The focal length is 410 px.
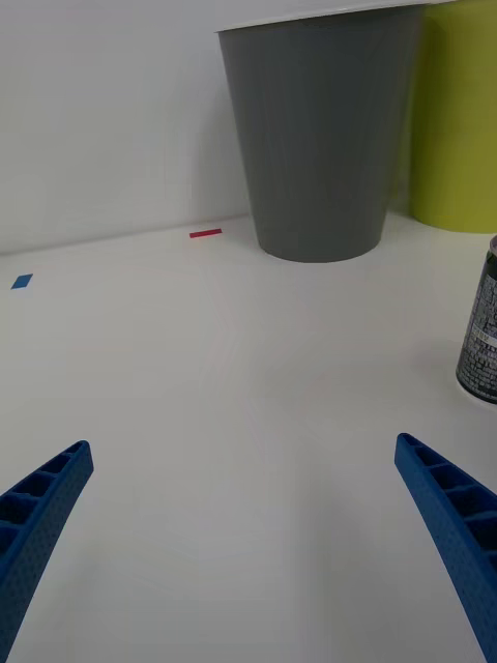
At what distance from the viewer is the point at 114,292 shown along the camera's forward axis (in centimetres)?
45.7

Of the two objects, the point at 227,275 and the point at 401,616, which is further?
the point at 227,275

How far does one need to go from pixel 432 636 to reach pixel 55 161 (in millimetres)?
594

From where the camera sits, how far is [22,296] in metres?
0.471

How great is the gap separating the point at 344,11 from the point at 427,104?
189 millimetres

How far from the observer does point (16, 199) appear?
542mm

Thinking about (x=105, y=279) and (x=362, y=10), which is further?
(x=105, y=279)

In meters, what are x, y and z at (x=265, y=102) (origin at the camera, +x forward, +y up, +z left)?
(0.375, 0.215, -0.017)

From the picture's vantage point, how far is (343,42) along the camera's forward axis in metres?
0.328

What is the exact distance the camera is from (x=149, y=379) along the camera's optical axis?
1.077 ft

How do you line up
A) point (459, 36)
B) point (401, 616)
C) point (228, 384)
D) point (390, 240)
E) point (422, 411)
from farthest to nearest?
point (390, 240) > point (459, 36) > point (228, 384) > point (422, 411) > point (401, 616)

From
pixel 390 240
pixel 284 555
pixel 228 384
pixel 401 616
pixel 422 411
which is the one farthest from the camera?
pixel 390 240

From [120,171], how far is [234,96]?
0.207 m

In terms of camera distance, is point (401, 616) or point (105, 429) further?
point (105, 429)

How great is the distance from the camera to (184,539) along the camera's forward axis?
0.713 ft

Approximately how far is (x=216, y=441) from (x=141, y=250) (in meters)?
0.355

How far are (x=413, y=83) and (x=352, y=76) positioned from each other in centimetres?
17.3

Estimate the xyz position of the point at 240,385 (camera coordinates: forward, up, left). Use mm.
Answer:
(311, -40, 5)

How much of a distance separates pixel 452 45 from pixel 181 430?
44.8 cm

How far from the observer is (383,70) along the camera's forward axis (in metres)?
0.352

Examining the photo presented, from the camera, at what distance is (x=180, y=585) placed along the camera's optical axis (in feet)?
0.651

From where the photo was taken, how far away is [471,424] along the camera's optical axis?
0.852 ft

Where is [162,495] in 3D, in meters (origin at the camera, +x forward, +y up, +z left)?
(0.240, -0.096, 0.050)
